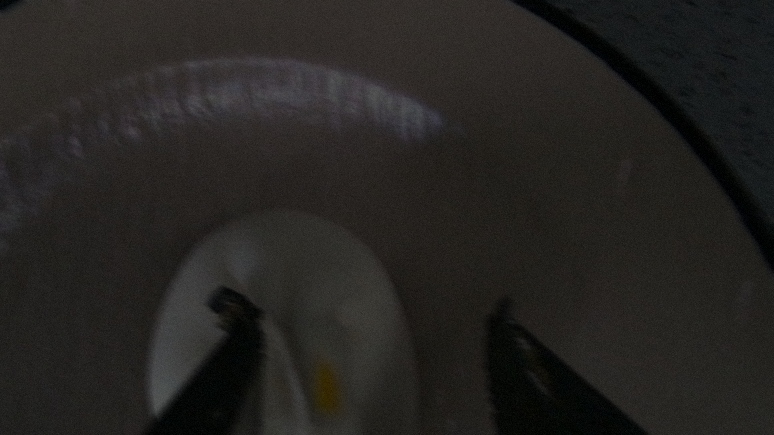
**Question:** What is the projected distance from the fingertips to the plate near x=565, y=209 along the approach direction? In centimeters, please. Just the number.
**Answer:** 3.2

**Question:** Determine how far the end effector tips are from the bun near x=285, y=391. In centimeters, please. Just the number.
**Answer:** 1.8

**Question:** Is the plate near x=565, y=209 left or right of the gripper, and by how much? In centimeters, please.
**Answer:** right by 4.3

